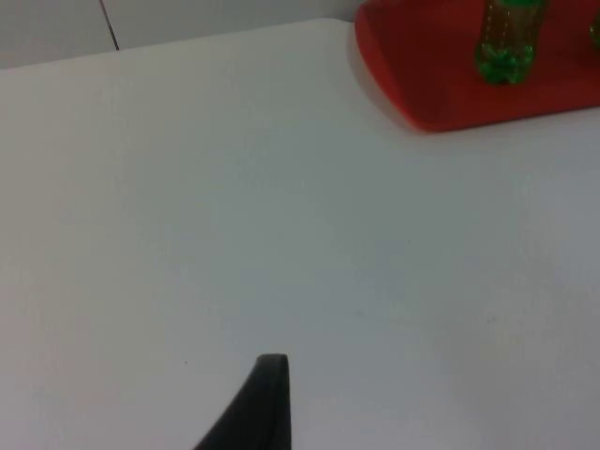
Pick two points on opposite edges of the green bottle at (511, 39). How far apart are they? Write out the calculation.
Physical size ≈ 5.8 cm
Endpoints: (481, 34), (535, 44)
Size in pixels = √((535 - 481)² + (44 - 34)²) = 55 px
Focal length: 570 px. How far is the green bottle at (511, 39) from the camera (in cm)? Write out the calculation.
Distance from the camera = focal length × physical size / size in pixels = 570 × 5.8 / 55 = 60.1 cm
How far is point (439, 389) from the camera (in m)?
0.422
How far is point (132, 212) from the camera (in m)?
0.548
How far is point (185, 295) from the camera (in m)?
0.484
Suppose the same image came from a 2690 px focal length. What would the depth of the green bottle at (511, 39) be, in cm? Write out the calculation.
Distance from the camera = focal length × physical size / size in pixels = 2690 × 5.8 / 55 = 283.7 cm
